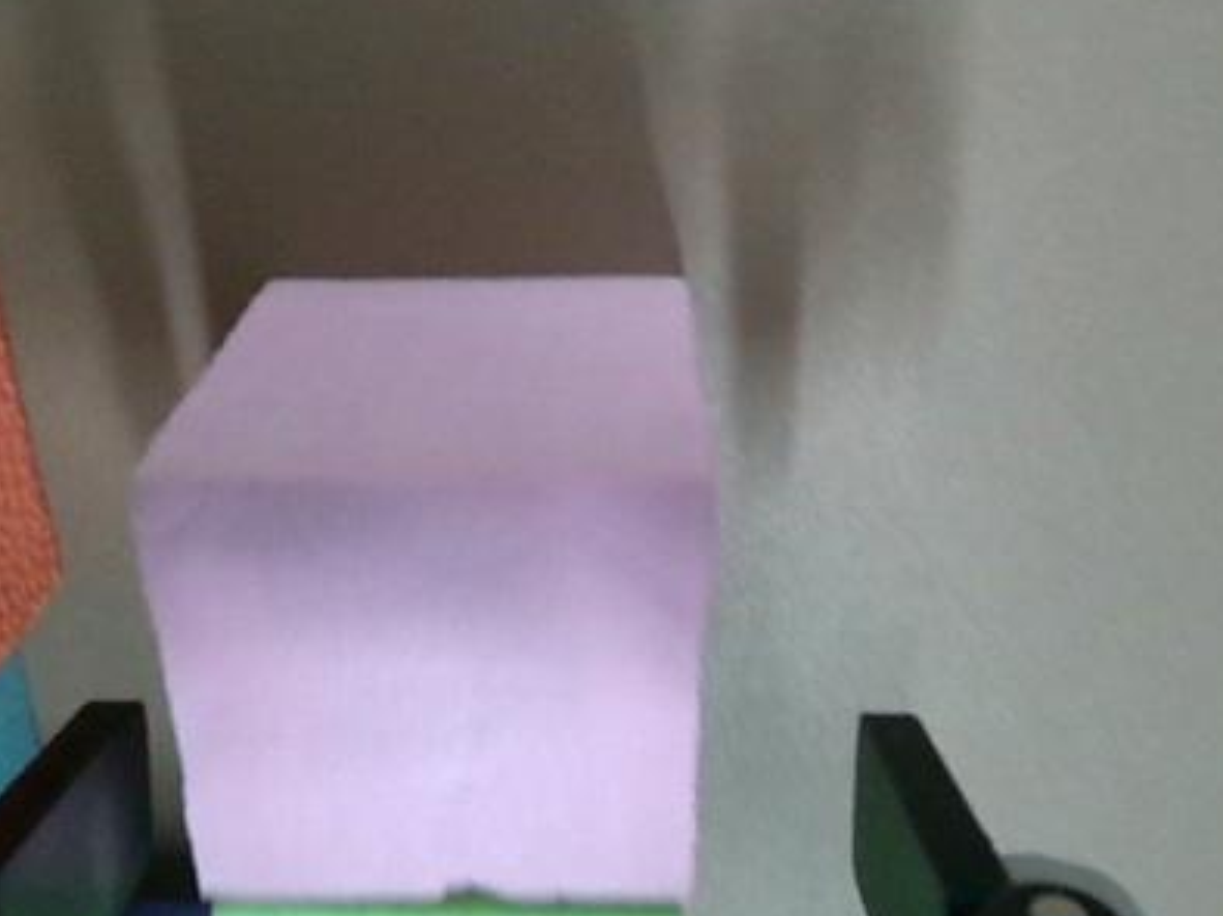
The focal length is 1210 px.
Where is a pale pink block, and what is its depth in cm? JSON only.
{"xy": [429, 588], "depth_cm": 12.5}
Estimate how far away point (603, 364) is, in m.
0.148
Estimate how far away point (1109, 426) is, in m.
0.186
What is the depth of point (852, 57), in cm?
16.5
